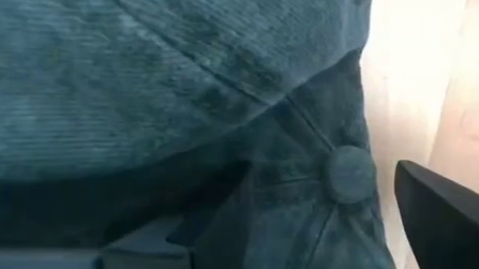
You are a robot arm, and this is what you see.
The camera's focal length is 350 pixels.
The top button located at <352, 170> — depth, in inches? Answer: That's 4.4 in.
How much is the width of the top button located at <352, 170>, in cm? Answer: I'd say 1.6 cm.
